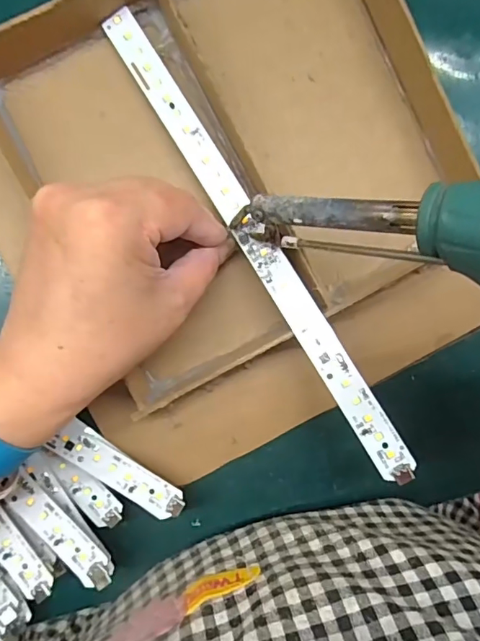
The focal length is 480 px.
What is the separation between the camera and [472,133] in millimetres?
289

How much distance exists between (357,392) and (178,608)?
0.126 m

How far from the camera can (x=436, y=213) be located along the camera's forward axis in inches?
6.55

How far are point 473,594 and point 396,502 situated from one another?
0.081 metres

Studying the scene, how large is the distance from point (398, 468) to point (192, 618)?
4.45 inches

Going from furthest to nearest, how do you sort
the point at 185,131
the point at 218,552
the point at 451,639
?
the point at 185,131 → the point at 218,552 → the point at 451,639

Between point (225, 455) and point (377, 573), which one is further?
point (225, 455)

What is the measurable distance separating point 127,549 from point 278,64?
0.299 m

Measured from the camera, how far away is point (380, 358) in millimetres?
288

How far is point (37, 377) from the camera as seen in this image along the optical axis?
7.75 inches

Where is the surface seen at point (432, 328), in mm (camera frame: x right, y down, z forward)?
(116, 5, 285)

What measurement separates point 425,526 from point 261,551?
0.083 meters

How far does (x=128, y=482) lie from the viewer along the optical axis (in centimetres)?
26.2

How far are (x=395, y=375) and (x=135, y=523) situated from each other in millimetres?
182

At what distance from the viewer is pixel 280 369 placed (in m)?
0.284

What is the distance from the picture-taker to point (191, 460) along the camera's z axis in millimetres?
284

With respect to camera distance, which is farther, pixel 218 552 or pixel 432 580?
pixel 218 552

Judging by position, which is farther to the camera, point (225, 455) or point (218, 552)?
point (225, 455)

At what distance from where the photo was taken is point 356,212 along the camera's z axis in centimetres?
19.4

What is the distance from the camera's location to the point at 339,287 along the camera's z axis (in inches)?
11.17

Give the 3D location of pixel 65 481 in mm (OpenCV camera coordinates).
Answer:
(-98, 91, 269)

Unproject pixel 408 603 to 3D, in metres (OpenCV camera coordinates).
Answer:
(0.065, 0.108, 0.179)

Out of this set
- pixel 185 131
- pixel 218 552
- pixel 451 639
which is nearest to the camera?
pixel 451 639
